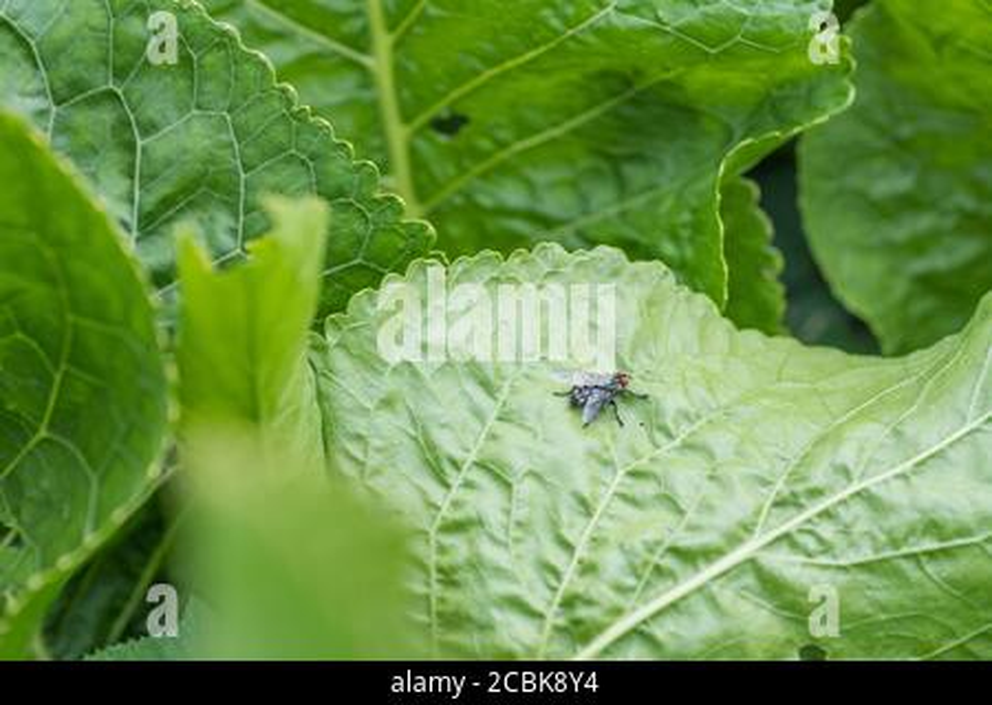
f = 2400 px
Between the green leaf seen at (276, 465) and the fly seen at (598, 393), what's the distance? Reply in plain English. -> roughly 2.7 inches
Determine whether the fly seen at (598, 393) or pixel (882, 93) is closer to the camera. Reply in plain English. -> Looks like the fly seen at (598, 393).
what depth is pixel (717, 71) at
Reply in plain English. -> It's about 14.7 inches away.
How much larger is the depth of pixel (336, 351) than that of the green leaf seen at (276, 465)? Reply in plain English. -> Pixel (336, 351) is 2.3 inches farther back.
